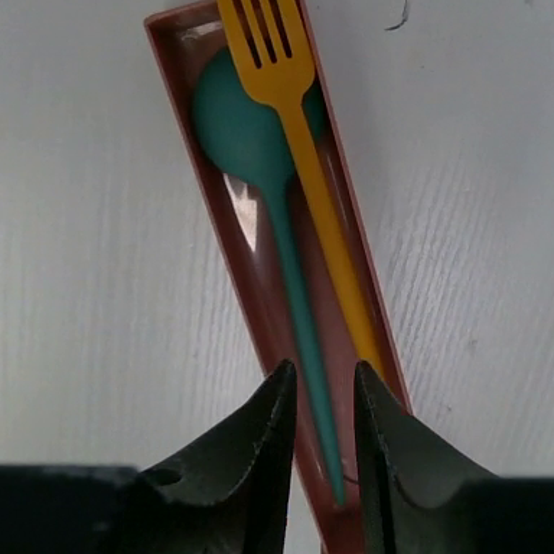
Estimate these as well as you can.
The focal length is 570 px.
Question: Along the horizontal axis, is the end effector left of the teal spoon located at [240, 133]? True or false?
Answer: False.

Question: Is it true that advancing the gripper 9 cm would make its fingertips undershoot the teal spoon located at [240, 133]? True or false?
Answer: False.

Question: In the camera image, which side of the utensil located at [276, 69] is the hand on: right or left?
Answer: Right.

